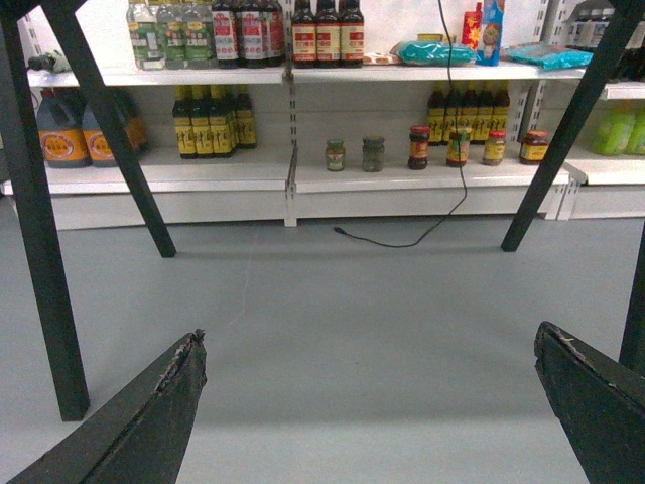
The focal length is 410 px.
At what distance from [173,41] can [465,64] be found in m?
0.897

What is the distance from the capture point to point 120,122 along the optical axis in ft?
3.026

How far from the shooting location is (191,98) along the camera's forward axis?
1.413 meters

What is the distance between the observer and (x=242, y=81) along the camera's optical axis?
3.841 feet

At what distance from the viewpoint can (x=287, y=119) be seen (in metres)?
1.587

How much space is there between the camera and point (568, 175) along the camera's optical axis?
1335mm

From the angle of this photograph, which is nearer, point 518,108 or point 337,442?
point 337,442

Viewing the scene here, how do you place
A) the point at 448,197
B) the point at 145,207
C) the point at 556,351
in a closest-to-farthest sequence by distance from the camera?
the point at 556,351
the point at 145,207
the point at 448,197

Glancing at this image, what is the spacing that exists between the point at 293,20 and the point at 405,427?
110.1 cm

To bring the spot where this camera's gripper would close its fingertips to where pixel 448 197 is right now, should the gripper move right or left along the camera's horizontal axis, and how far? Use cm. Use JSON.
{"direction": "right", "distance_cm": 39.2}

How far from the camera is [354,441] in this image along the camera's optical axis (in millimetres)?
709

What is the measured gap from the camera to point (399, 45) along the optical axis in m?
1.269

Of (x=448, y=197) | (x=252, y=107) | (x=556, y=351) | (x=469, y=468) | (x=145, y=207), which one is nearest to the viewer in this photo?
(x=556, y=351)

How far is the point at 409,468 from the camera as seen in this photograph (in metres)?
0.666

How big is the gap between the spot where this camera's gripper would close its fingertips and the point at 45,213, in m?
0.714

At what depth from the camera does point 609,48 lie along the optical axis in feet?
2.646

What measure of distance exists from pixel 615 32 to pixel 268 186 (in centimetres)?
94.1

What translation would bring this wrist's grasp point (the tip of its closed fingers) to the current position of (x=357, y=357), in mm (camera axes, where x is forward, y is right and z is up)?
(782, 54, -211)

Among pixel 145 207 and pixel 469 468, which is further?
pixel 145 207

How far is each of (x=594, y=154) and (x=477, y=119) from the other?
1.467 feet

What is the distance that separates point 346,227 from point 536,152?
0.694 metres

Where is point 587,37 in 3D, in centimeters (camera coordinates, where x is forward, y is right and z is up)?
(135.2, 87.0, 71.3)

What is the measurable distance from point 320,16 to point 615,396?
51.04 inches

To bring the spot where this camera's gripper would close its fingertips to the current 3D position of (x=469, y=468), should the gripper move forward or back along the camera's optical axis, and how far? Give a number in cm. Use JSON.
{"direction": "forward", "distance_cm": 56.6}

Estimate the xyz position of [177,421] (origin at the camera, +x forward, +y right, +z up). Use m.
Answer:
(0.085, -0.032, -0.036)

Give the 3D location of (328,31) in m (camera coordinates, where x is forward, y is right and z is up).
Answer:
(1.170, 0.000, 0.631)

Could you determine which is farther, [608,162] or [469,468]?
[608,162]
